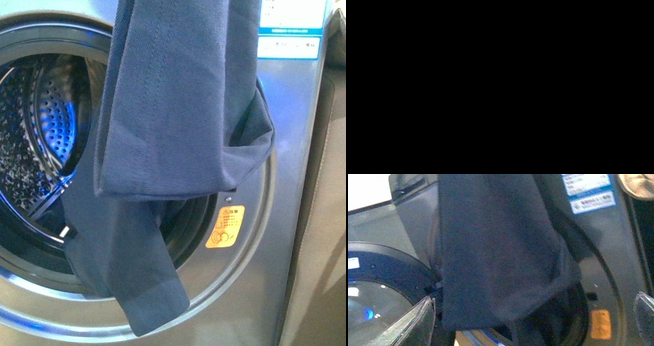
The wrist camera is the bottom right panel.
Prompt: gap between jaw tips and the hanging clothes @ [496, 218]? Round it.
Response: Approximately 20 centimetres.

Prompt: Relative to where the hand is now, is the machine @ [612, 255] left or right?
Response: Right.

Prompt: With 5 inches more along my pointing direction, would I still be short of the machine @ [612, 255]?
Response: Yes.

